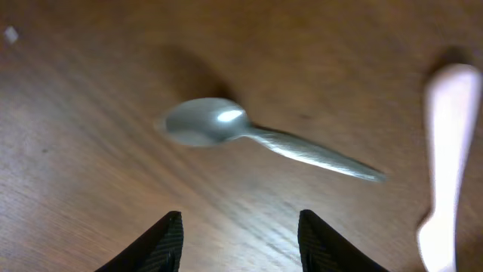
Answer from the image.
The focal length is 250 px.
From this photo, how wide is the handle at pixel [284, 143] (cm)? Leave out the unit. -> 1.1
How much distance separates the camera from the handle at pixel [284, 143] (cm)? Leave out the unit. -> 13.8
